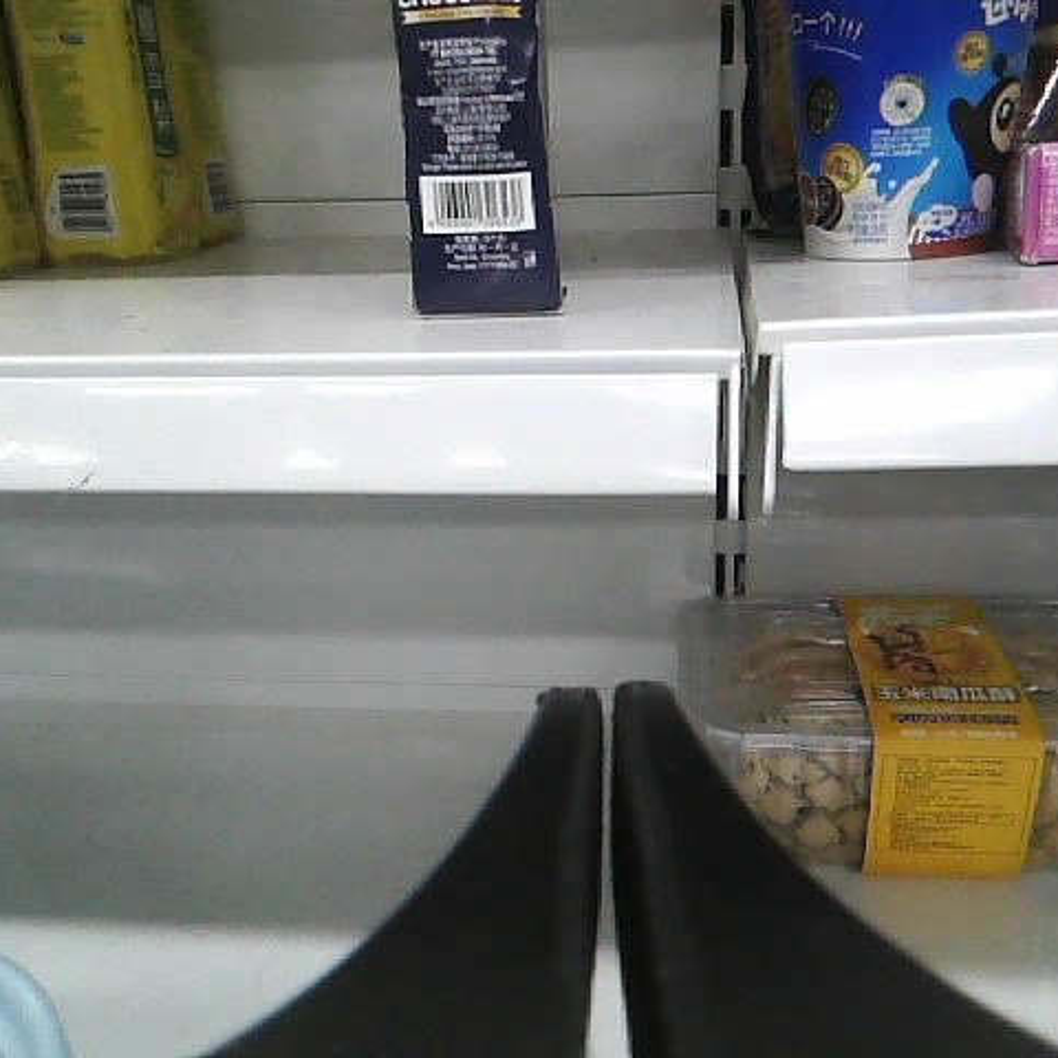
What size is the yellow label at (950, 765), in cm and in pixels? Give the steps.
Physical span ≈ 14.7 cm
Edges: (935, 598), (960, 873)
Span in the image = sqrt((960 - 935)^2 + (873 - 598)^2) = 276 px
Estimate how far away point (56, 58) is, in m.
0.465
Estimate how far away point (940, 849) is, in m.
0.503
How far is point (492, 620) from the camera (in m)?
0.663
